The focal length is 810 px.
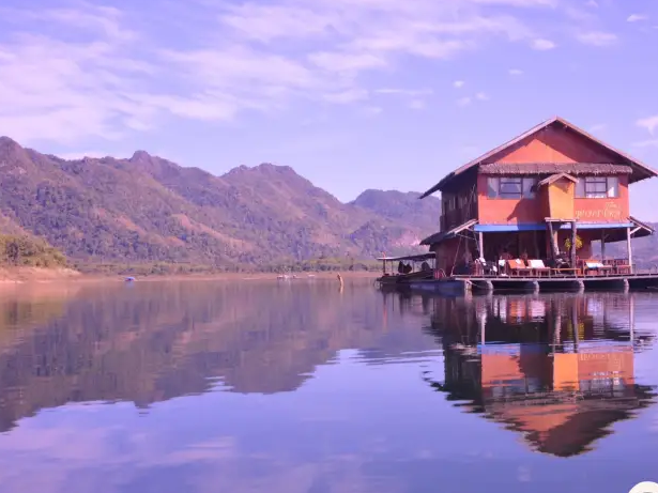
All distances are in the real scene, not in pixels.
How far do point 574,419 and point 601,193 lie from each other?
38019 millimetres

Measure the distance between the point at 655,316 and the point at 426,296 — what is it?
2036cm

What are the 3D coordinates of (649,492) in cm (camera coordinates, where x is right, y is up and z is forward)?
(312, -240, 773)

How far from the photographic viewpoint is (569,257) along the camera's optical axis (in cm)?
4583

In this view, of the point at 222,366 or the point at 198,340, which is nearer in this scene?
the point at 222,366

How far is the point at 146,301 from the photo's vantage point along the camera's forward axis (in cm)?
5427

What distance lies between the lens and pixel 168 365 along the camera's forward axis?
19225 mm

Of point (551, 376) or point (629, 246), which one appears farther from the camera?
point (629, 246)

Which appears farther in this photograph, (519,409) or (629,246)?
(629,246)

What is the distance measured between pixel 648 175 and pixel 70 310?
112ft

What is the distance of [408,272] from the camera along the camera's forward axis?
67.5 metres

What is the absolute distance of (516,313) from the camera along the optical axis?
29.3m

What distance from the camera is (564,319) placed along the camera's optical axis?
25836 millimetres

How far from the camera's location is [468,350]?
19.2m

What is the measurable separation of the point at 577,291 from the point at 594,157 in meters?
9.88

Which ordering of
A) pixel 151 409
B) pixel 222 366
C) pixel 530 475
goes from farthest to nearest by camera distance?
pixel 222 366, pixel 151 409, pixel 530 475

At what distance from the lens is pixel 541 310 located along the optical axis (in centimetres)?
3007

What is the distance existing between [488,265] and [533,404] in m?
33.6

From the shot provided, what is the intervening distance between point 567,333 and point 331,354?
6422 millimetres

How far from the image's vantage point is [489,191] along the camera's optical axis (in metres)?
46.0

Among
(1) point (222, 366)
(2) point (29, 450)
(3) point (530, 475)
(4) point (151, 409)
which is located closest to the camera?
(3) point (530, 475)

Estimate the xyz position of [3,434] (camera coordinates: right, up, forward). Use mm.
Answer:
(-4689, -2721, 12133)

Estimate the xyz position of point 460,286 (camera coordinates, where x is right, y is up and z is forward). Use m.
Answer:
(7.03, -2.12, 42.92)
